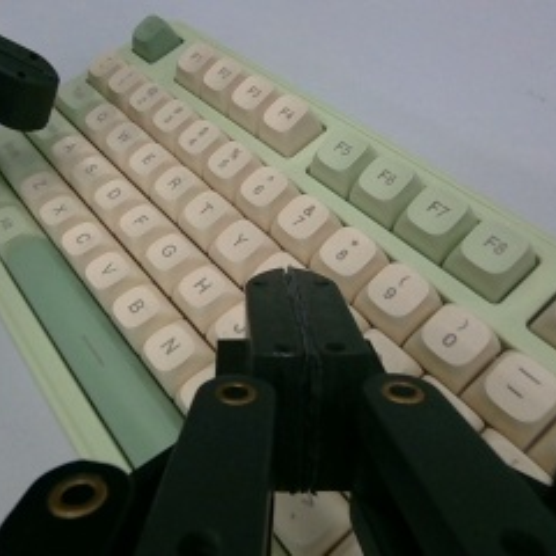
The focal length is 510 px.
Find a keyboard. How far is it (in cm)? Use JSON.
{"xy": [193, 179], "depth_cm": 18.0}
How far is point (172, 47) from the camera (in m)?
0.23
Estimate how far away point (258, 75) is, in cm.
19.8
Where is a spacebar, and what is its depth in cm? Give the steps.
Position in the image: (140, 413)
Endpoints: (66, 362), (114, 329)
Size in the image = sqrt((114 - 66)**2 + (362 - 329)**2) = 58 px
Actual size ~ 1.7 cm
Distance from the camera = focal length * actual size / size in the image = 510 * 1.7 / 58 = 14.9 cm
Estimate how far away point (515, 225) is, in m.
0.14
